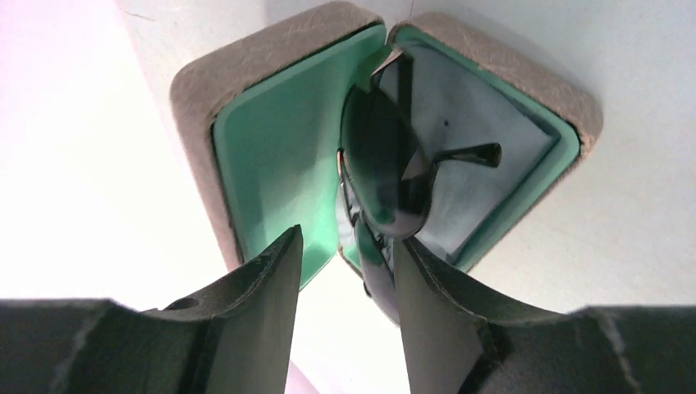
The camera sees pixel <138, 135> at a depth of 16.5 inches.
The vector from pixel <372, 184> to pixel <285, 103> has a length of 1.8 inches.
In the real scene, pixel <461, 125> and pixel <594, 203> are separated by 1.9 inches, point to point.
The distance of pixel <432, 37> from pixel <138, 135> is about 16.5 inches.
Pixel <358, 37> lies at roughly 3.9 inches from the camera.
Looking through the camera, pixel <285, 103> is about 3.7 inches away.
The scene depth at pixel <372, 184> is 5.1 inches.
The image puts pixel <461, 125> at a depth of 4.8 inches.
